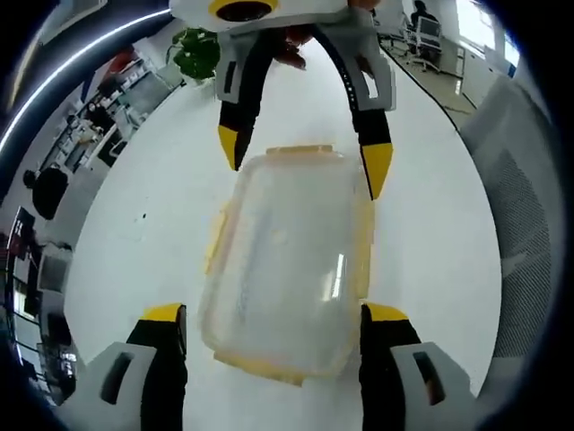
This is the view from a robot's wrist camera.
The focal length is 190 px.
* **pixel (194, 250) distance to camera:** 9.4 inches
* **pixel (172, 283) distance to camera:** 8.9 inches
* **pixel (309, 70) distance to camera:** 16.1 inches
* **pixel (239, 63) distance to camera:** 4.1 inches
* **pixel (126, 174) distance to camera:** 19.0 inches
